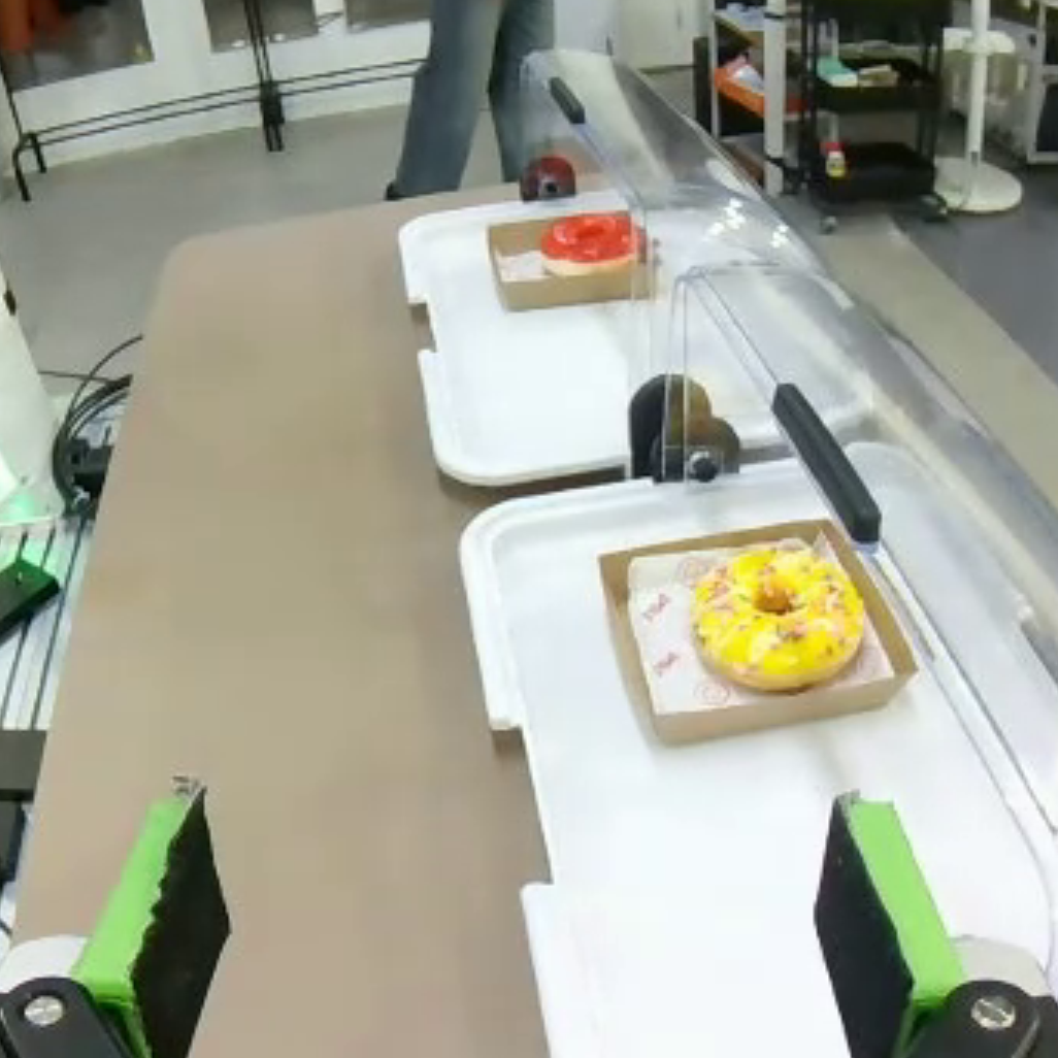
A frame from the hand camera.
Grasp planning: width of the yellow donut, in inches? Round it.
About 4 inches.

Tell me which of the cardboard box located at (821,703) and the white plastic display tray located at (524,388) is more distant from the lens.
The white plastic display tray.

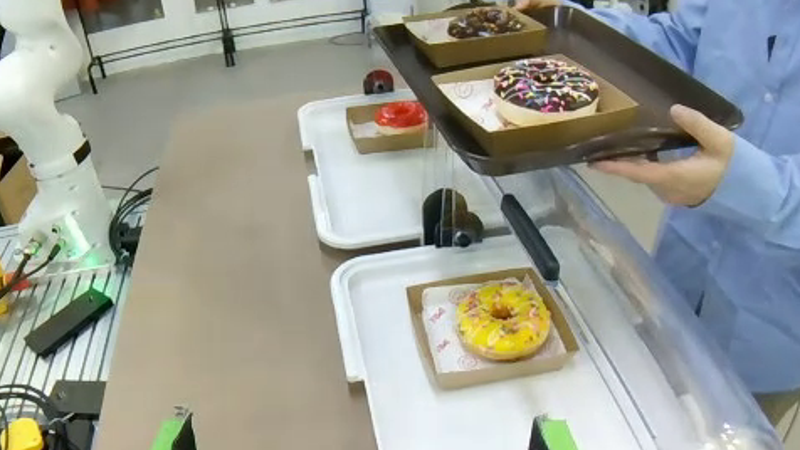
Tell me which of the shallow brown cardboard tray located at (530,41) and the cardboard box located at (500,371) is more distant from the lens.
The shallow brown cardboard tray.

